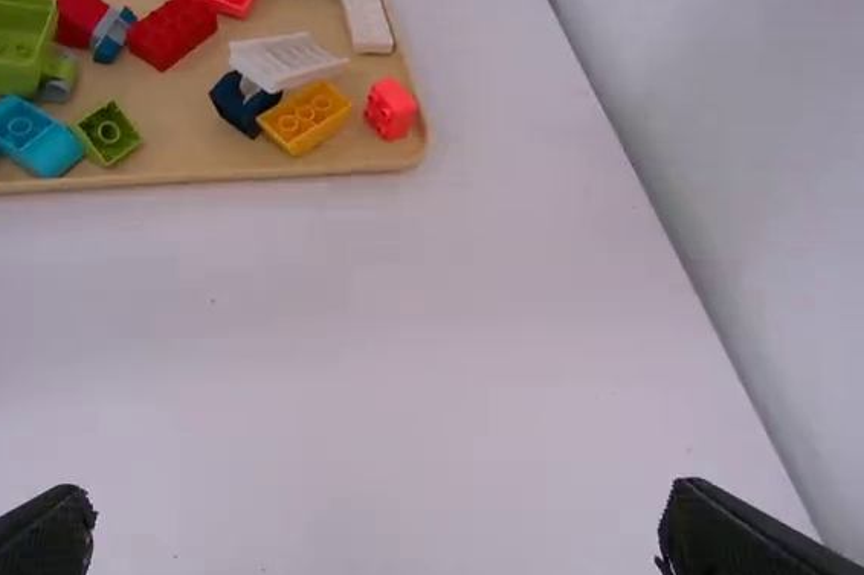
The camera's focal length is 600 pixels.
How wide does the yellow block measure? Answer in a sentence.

The yellow block is approximately 38 mm in width.

